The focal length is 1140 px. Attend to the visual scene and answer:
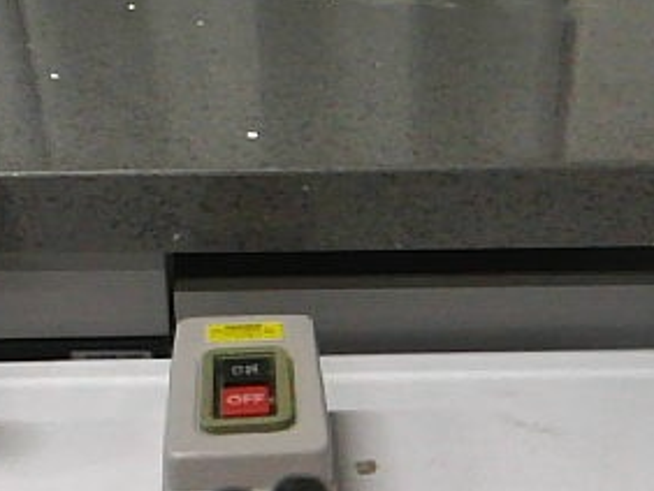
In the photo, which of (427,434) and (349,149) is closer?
(427,434)

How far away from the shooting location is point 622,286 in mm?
553

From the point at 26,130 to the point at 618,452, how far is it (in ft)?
1.024

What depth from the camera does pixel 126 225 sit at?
1.677 ft

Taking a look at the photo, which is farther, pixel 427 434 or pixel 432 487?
pixel 427 434

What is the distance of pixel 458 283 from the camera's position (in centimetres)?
55.0

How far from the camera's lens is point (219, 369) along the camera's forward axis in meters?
0.430

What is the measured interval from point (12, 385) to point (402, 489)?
0.621 ft

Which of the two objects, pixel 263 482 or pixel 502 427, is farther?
pixel 502 427

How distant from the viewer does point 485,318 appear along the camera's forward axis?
0.557 metres

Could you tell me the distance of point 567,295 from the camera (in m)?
0.555

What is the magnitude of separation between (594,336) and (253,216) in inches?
7.08

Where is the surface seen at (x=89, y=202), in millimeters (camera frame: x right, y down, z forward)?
(-106, -19, 506)

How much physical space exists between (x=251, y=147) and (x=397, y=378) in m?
0.128

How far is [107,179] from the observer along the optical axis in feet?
1.647

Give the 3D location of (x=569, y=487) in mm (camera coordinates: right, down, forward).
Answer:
(95, 95, 455)

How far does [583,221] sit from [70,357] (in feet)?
0.821

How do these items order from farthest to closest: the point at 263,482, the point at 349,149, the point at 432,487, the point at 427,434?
the point at 349,149 → the point at 427,434 → the point at 432,487 → the point at 263,482

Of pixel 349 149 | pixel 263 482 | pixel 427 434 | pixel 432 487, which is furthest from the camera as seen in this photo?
pixel 349 149

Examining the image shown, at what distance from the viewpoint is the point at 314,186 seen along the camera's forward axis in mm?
510

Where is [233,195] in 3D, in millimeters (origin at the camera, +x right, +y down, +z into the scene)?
(-42, -22, 509)

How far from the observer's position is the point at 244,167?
1.681 ft

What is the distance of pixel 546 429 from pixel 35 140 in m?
0.272
